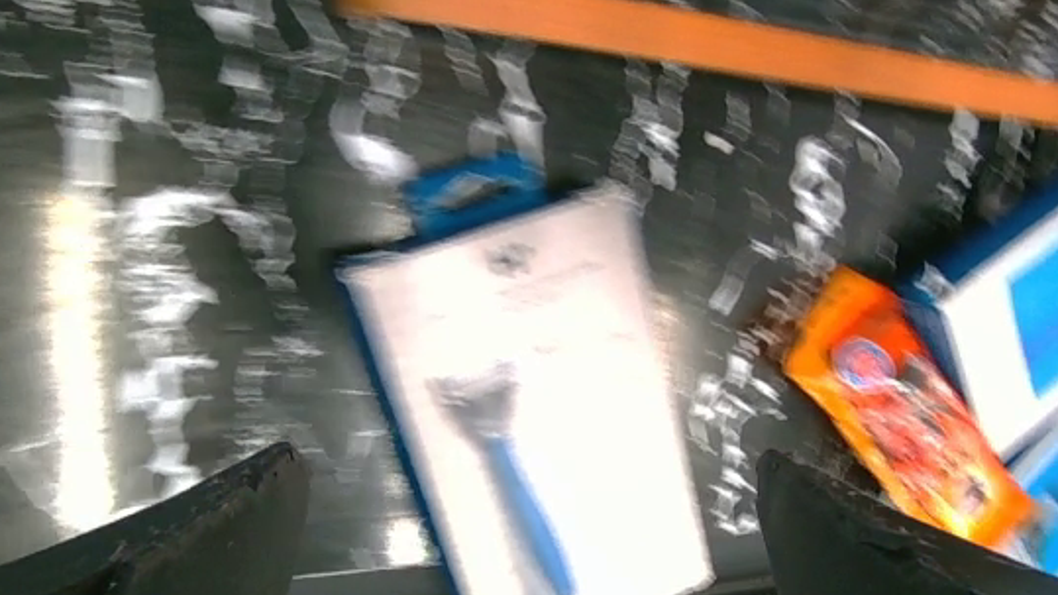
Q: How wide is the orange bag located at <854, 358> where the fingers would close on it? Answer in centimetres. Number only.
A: 5.9
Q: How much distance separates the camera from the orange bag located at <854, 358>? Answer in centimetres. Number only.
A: 38.5
